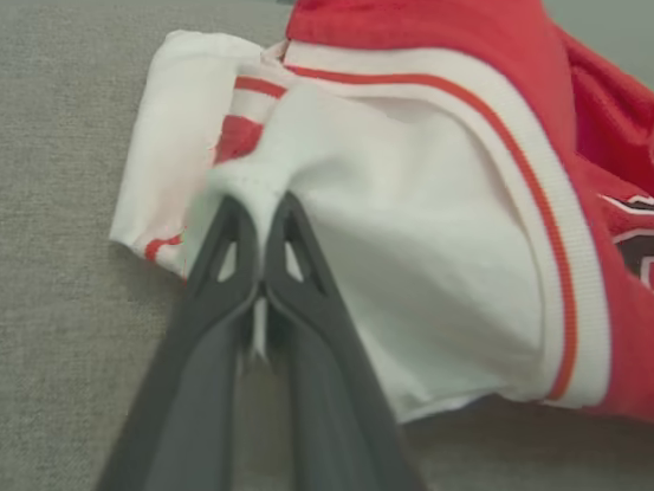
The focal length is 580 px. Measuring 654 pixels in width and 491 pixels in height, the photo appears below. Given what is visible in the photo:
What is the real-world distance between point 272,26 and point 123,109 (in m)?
0.140

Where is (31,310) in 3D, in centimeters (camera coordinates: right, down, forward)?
(-8.6, 2.0, 16.1)

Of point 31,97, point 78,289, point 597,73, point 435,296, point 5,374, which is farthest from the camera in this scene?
point 597,73

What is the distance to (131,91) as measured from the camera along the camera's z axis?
245 mm

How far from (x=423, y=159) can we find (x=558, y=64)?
2.18 inches

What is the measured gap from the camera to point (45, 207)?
0.612ft

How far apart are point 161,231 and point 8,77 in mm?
122

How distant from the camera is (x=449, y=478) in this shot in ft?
0.556

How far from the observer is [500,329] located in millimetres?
129

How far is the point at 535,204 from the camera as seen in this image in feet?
0.439

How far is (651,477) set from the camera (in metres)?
0.190

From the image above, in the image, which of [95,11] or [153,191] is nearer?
[153,191]

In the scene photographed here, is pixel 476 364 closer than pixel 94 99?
Yes

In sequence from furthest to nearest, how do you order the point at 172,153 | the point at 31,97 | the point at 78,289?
the point at 31,97 → the point at 172,153 → the point at 78,289

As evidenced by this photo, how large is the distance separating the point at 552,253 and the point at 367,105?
5.7cm

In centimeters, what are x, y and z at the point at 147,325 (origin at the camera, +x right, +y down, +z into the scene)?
(-5.4, 2.4, 16.9)

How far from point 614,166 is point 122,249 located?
20.8 cm

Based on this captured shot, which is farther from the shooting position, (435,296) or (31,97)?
(31,97)

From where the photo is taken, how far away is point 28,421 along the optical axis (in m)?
0.142

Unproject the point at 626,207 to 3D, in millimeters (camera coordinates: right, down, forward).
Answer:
(105, -14, 220)

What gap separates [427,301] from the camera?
126mm

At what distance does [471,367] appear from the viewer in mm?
138

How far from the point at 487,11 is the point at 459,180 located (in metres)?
0.058
